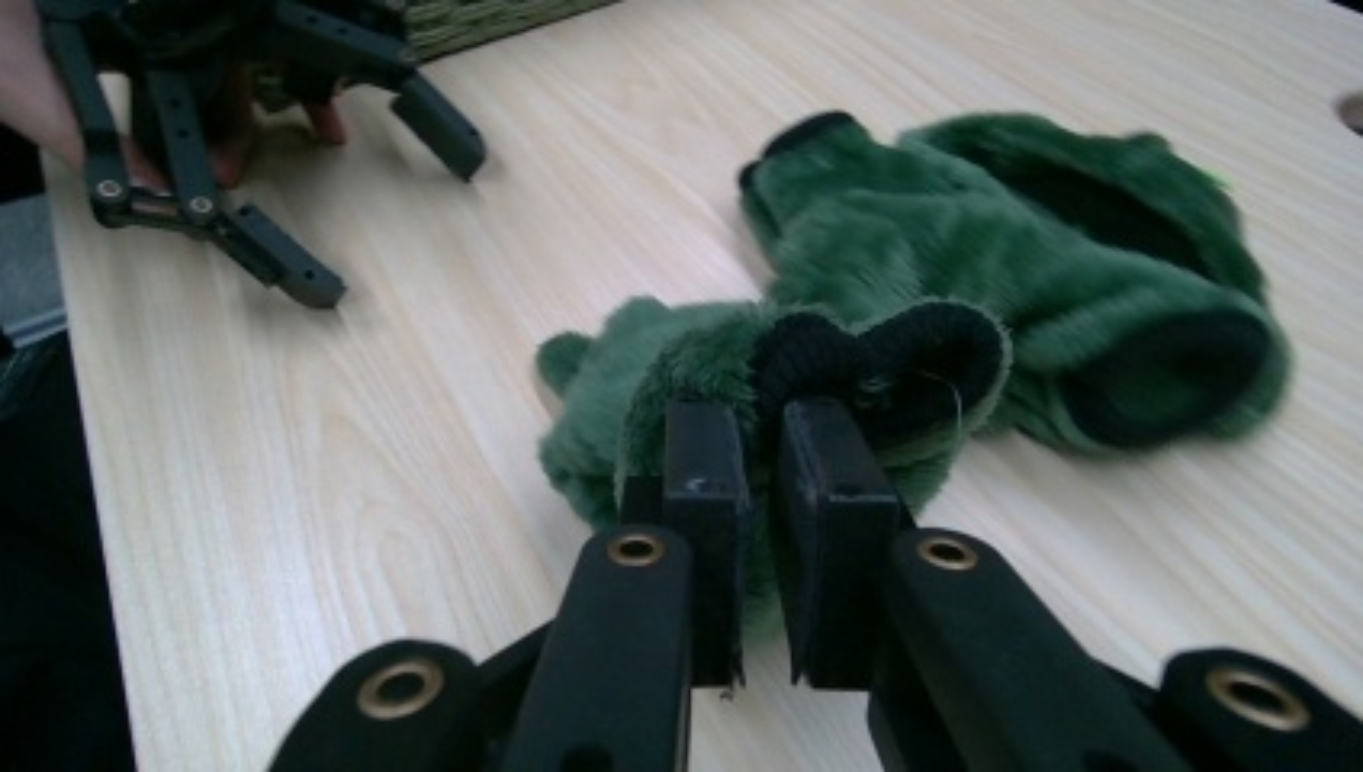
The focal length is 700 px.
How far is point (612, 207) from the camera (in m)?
0.284
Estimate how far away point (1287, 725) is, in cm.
5.1
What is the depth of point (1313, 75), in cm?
33.4
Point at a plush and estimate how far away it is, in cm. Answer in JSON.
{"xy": [1052, 226], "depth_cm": 19.8}
